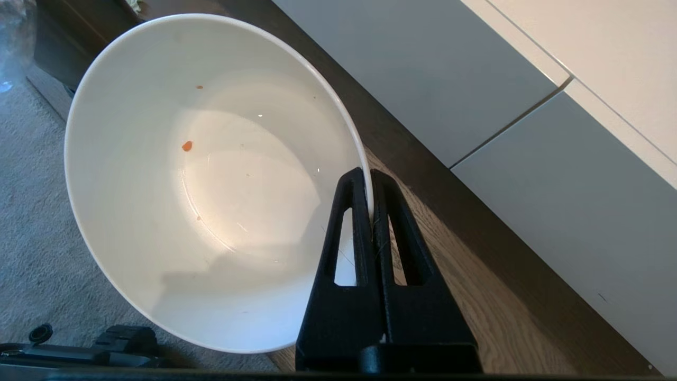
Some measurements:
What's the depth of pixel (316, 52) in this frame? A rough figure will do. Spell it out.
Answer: seventy-six centimetres
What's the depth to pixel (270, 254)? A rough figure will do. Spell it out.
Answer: nineteen centimetres
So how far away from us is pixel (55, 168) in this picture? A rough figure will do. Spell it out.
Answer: sixty-nine centimetres
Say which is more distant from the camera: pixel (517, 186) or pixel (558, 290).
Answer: pixel (558, 290)
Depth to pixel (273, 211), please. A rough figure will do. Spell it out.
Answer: nineteen centimetres
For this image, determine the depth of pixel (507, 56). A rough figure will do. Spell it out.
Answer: thirty-three centimetres
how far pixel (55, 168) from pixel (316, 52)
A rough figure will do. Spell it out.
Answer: fifty-nine centimetres
